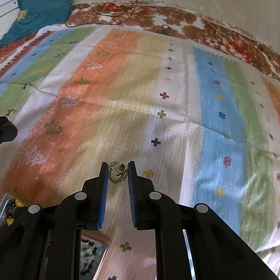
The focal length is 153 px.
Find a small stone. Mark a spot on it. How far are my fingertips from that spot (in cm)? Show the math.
Where the fingertips would meet: pixel (121, 173), depth ≈ 12.9 cm
Small stone: pixel (118, 173), depth ≈ 12.8 cm
Forward = object depth − fingertip depth = 12.8 − 12.9 = -0.1 cm
Right of the fingertips ≈ -0.2 cm
Down from the fingertips ≈ -0.1 cm
Total distance = √(forward² + right² + down²) = √((-0.1)² + (-0.2)² + (-0.1)²) = 0.2 cm
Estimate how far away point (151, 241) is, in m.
0.161
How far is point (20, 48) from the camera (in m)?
0.497
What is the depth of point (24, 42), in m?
0.532
